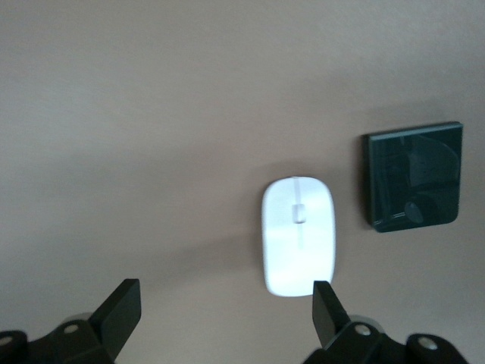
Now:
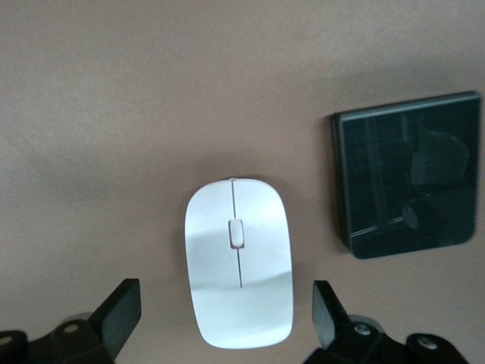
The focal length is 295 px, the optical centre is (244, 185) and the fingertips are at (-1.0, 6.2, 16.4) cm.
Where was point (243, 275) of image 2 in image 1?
[302, 241]
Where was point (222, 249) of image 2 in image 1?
[289, 223]
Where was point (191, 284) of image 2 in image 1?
[264, 244]
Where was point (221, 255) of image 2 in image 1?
[288, 227]
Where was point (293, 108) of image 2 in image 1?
[336, 130]
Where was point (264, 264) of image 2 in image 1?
[317, 234]
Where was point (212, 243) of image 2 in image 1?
[282, 219]
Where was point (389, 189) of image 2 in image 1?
[399, 186]
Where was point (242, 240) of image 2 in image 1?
[304, 217]
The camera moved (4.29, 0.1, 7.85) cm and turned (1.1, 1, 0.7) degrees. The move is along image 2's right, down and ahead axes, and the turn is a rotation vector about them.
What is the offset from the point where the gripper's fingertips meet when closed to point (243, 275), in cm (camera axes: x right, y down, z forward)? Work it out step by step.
Match in image 1: (302, 241)
Lens distortion: small
With the camera's turn undone = (302, 241) rotated by (-1.1, -1, -0.7) degrees = (298, 246)
Shift in x = 298 − 243 = 55 px
Pixels from centre = 298 − 244 = 54 px
Depth = (focal length × move right − pixels from centre × move ahead) / shift = (295 × 4.29 − 54 × 7.85) / 55 = (1265.55 − 423.9) / 55 = 841.65 / 55 = 15.3 cm
Right of the camera = (x − centre x) × depth / focal length = (243 − 244) × 15.3 / 295 = -0.1 cm
Down from the camera = (y − centre y) × depth / focal length = (275 − 185) × 15.3 / 295 = 4.7 cm
From the fingertips = (right, down, depth) − fingertips = (-0.1, 4.7, 15.3) − (-1.0, 6.2, 16.4) = (0.9, -1.5, -1.1) cm
Between the fingers? maybe
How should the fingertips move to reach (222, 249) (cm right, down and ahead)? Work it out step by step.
Match in image 1: (289, 223)
Lens distortion: small
With the camera's turn undone = (289, 223) rotated by (-1.1, -1, -0.7) degrees = (284, 228)
Shift in x = 284 − 222 = 62 px
Pixels from centre = 284 − 244 = 40 px
Depth = (focal length × move right − pixels from centre × move ahead) / shift = (295 × 4.29 − 40 × 7.85) / 62 = (1265.55 − 314) / 62 = 951.55 / 62 = 15.3 cm
Right of the camera = (x − centre x) × depth / focal length = (222 − 244) × 15.3 / 295 = -1.1 cm
Down from the camera = (y − centre y) × depth / focal length = (249 − 185) × 15.3 / 295 = 3.3 cm
From the fingertips = (right, down, depth) − fingertips = (-1.1, 3.3, 15.3) − (-1.0, 6.2, 16.4) = (-0.1, -2.9, -1.1) cm
Between the fingers? no
